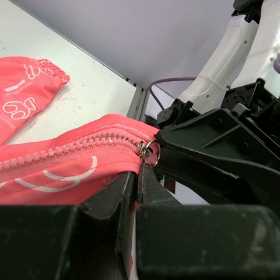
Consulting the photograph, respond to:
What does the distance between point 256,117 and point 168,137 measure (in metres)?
0.16

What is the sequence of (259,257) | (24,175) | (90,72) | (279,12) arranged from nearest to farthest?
(259,257) < (24,175) < (279,12) < (90,72)

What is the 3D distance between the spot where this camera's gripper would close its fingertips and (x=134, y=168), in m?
0.02

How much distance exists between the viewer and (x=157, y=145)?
0.16m

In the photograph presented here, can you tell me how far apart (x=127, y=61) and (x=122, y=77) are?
68 mm

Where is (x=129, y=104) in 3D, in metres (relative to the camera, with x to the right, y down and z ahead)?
(-0.029, -0.097, 0.635)

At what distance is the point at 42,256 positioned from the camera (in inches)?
1.20

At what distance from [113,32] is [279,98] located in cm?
54.1

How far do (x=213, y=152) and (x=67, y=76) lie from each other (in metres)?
0.43

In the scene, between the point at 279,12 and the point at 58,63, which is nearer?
the point at 279,12

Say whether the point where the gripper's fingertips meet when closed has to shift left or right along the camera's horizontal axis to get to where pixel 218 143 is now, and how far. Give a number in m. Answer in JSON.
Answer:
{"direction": "right", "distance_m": 0.061}

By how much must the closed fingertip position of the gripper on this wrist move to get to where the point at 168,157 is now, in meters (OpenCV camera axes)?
(0.023, -0.005, 0.030)

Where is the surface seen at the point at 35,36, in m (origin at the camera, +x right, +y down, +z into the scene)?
(-0.260, -0.256, 0.574)

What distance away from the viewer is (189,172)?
0.18 meters

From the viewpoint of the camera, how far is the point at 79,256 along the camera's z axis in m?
0.04

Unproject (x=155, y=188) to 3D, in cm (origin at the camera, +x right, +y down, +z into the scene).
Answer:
(0.7, 2.1, 9.9)

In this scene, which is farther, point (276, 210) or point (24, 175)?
point (276, 210)

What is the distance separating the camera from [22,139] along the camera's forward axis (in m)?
0.38

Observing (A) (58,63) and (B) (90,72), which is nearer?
(A) (58,63)

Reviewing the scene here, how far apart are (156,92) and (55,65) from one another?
1.090 feet

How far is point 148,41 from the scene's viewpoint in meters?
0.70

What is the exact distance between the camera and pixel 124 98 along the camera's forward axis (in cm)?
64.2

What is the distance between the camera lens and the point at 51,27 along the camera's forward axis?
2.130ft

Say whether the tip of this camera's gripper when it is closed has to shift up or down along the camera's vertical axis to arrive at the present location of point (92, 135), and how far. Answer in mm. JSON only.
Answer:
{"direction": "up", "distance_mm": 21}

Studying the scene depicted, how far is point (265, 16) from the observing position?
1.162ft

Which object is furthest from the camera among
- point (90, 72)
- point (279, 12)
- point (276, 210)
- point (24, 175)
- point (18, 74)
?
point (90, 72)

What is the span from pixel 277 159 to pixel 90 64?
581mm
